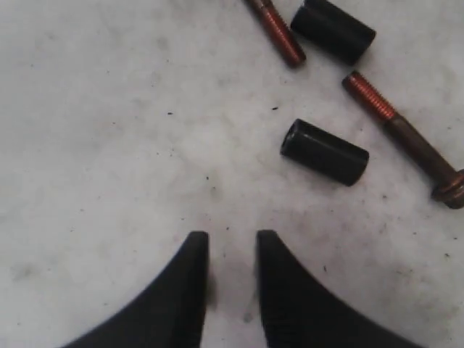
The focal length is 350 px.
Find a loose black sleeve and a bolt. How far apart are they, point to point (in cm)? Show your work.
Loose black sleeve: pixel (325, 152), depth ≈ 14.9 cm
Bolt: pixel (406, 138), depth ≈ 15.8 cm
Gap across the image ≈ 3.9 cm
Depth gap = 15.8 - 14.9 = 0.9 cm
Straight-line distance = √(gap across the image² + depth gap²) = √(3.9² + 0.9²) = 4.0 cm
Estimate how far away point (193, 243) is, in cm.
10.3
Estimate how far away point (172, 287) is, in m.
0.08
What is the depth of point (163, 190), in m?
0.16
